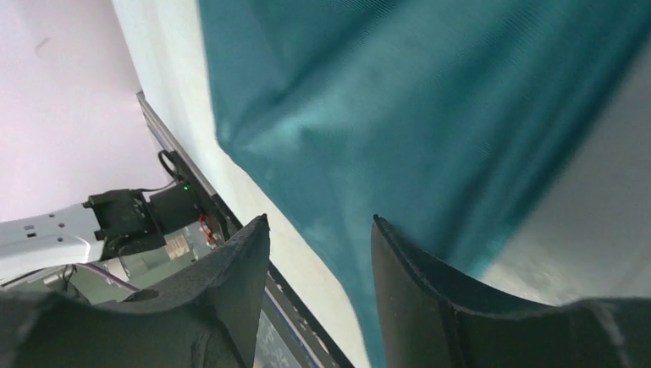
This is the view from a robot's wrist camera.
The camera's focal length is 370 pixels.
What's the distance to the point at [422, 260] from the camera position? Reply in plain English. The depth is 9.8 cm.
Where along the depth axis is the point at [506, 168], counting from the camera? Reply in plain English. Looks like 10.9 cm.
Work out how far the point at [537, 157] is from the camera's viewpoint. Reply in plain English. It's about 10.0 cm away.
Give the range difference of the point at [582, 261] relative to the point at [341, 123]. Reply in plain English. About -6.8 cm.
